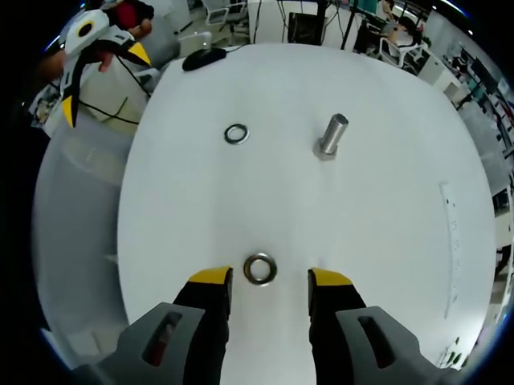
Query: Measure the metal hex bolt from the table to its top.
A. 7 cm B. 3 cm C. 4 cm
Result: A.
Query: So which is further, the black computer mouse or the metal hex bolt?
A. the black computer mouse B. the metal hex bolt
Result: A.
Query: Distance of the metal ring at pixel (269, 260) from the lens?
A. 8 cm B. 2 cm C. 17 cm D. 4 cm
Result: C.
